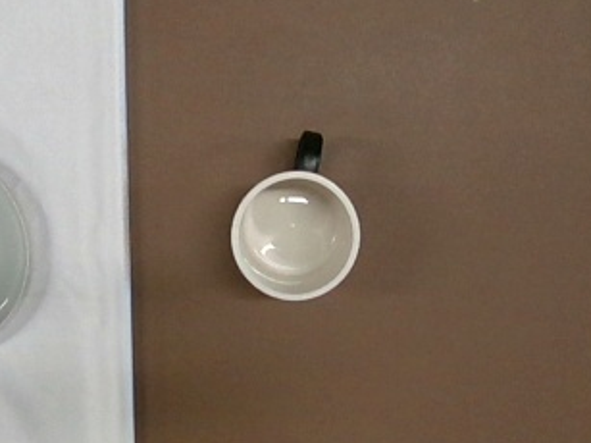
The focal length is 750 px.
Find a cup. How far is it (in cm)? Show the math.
Position in the image: (297, 224)
Edges: (252, 282), (340, 188)
Apparent span = √((340 - 252)² + (282 - 188)²) = 129 px
Real span ≈ 10.7 cm
Distance = focal length · real span / apparent span = 750 · 10.7 / 129 = 62.2 cm
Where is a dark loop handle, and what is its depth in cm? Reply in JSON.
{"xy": [310, 143], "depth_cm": 59.8}
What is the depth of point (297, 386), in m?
0.658
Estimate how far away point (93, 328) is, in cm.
65.7
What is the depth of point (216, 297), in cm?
64.9
